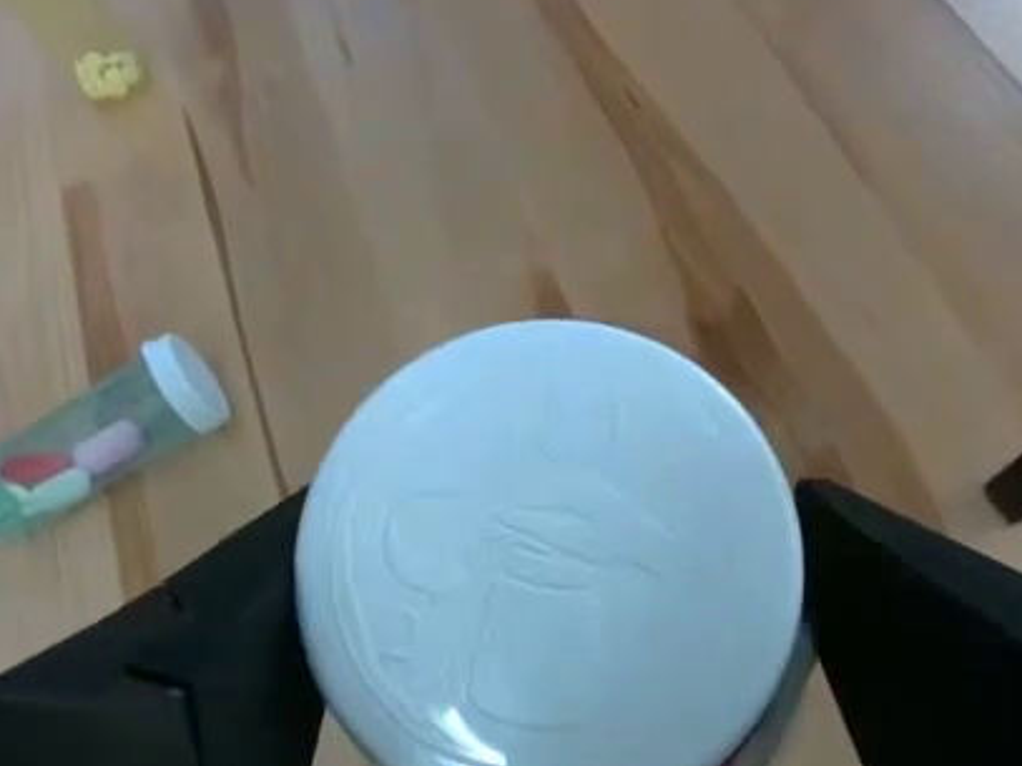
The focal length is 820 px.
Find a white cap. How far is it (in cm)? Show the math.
Pixel: (551, 566)
Endpoints: (297, 581), (804, 581)
Apparent size = 804 - 297 = 507 px
True size ~ 5.0 cm
Distance from the camera = focal length * true size / apparent size = 820 * 5.0 / 507 = 8.1 cm
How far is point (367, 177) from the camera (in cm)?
24.1
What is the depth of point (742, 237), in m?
0.218
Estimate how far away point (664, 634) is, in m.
0.079
